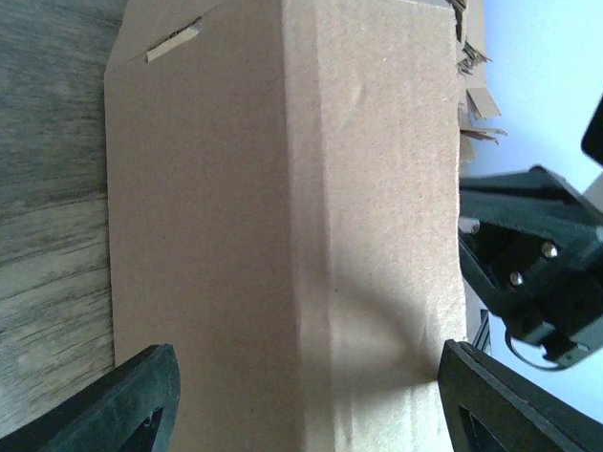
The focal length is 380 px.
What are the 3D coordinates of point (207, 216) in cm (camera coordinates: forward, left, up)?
(9.6, 2.4, 0.2)

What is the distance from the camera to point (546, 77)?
0.628m

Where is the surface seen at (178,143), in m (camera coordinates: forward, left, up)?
(0.104, 0.034, 0.023)

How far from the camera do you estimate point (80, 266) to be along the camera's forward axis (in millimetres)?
136

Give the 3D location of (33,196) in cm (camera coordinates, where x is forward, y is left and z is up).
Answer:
(12.6, 9.0, 1.0)

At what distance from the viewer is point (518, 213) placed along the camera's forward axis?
16.8cm

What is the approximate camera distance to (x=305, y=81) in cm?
7.7

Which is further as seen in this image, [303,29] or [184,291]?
[184,291]

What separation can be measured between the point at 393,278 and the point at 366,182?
2.3 cm

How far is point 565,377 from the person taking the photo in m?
0.697

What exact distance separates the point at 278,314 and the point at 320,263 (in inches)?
0.57

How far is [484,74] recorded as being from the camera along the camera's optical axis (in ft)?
2.187

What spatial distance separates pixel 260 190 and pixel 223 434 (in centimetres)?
6.4

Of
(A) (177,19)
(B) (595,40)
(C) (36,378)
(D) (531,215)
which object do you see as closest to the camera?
(A) (177,19)

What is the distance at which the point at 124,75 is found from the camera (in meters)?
0.124

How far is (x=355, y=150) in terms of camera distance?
3.23 inches

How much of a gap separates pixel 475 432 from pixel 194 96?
103 mm

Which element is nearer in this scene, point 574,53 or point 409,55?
point 409,55

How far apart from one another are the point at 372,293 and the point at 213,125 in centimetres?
5.5

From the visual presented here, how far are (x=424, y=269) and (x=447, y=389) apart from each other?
0.098 feet

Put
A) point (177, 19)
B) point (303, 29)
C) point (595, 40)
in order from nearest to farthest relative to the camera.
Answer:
point (303, 29) < point (177, 19) < point (595, 40)

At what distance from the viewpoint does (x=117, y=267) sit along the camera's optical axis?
0.135 metres

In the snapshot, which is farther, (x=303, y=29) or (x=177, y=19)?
(x=177, y=19)
